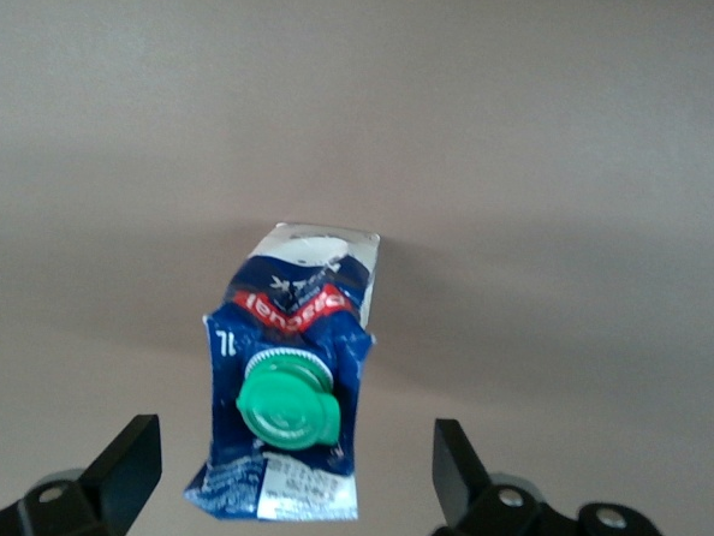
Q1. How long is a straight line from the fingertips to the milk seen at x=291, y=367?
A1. 28 millimeters.

